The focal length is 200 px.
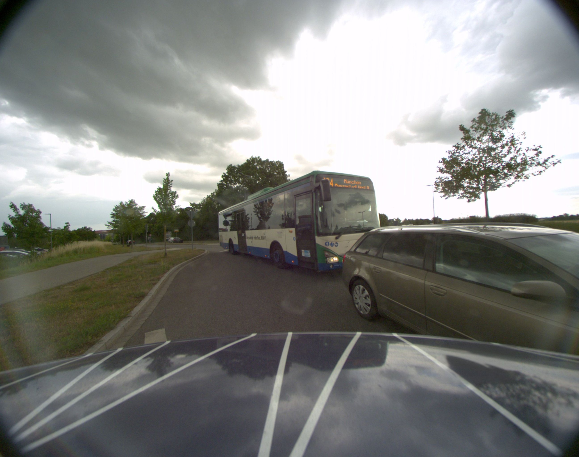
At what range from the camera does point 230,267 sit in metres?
9.17

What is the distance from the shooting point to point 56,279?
25.4 feet

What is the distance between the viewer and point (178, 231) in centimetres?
4949

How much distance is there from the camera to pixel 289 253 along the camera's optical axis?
21.2 ft

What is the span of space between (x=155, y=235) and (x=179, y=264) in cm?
7748

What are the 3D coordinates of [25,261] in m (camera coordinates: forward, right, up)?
(14.50, -18.92, -2.21)

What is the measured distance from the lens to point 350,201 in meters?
6.03

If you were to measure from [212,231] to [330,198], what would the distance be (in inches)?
1768

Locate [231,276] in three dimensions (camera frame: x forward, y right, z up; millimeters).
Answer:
(7330, -2143, -1634)

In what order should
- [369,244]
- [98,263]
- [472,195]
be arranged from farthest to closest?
[472,195] > [98,263] > [369,244]

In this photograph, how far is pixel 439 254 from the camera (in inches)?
83.7

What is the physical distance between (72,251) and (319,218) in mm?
23111

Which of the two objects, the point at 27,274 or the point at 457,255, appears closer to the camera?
the point at 457,255

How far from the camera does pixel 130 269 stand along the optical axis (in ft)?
29.6

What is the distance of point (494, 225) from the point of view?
39.9 feet

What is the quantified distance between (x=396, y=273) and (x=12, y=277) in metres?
14.8

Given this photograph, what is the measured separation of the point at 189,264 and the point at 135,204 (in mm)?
21232

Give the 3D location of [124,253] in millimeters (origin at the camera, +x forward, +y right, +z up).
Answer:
(19424, -15843, -2137)

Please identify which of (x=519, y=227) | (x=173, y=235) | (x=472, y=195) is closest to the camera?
(x=519, y=227)

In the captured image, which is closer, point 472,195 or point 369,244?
point 369,244

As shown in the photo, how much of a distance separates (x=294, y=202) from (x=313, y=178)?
1027 millimetres

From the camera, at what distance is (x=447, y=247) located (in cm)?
217
